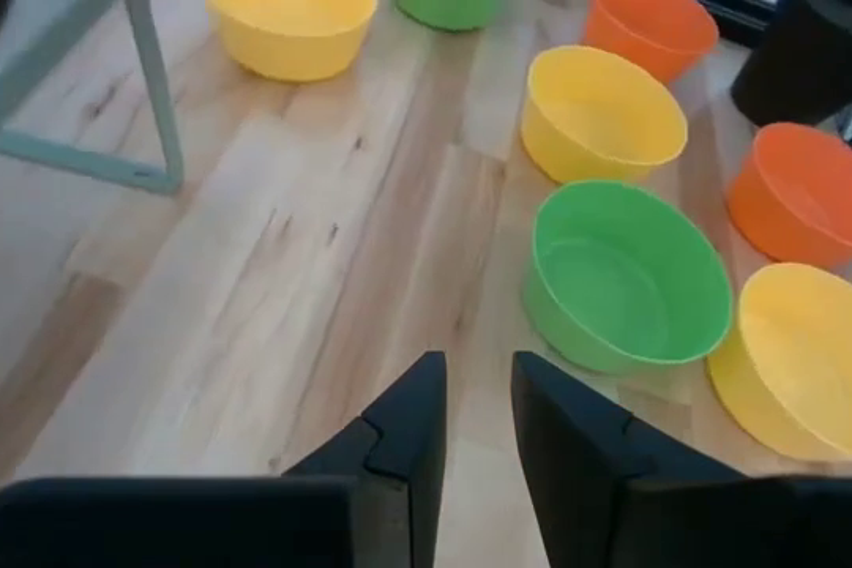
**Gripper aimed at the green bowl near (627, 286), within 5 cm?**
No.

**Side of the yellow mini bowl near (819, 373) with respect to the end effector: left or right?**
right

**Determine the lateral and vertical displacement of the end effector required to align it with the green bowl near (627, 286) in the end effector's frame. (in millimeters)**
right 113 and down 55

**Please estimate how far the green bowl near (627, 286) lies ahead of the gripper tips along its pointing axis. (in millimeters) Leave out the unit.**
215

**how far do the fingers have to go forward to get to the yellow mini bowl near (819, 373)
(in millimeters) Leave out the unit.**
195

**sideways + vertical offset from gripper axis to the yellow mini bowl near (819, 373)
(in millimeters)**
right 239 and down 108

